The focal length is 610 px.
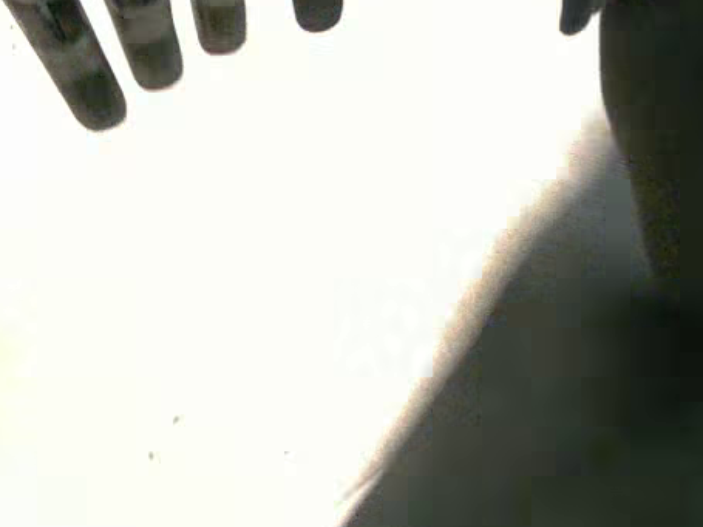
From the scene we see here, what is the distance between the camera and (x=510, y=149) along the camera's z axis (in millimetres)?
902

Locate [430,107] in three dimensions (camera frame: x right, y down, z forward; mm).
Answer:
(109, -218, 848)

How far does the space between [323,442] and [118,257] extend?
28.6 cm

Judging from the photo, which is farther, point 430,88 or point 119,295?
point 430,88

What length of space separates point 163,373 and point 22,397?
0.123 metres

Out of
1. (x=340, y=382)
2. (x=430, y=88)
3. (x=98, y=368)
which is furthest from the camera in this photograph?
(x=430, y=88)

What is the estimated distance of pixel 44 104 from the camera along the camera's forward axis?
1.961 feet

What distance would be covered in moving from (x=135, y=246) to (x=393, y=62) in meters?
0.446

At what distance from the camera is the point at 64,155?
1.951 feet

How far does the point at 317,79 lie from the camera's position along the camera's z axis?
0.769m

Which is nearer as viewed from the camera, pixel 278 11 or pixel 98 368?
pixel 98 368

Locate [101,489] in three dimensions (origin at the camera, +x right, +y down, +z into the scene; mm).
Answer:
(-224, 202, 534)

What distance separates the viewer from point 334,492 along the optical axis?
25.02 inches

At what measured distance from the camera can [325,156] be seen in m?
0.742

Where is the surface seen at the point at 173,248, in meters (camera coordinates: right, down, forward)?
(-0.184, -0.016, 0.622)

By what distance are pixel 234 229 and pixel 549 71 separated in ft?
2.054

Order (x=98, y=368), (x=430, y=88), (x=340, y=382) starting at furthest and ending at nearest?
(x=430, y=88) → (x=340, y=382) → (x=98, y=368)

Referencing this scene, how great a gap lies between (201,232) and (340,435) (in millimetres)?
264

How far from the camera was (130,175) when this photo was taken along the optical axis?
62.1 centimetres

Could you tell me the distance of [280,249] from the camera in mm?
681

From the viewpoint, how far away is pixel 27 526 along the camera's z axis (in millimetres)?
500

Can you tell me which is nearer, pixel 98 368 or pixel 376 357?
pixel 98 368

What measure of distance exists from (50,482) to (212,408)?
0.509 feet
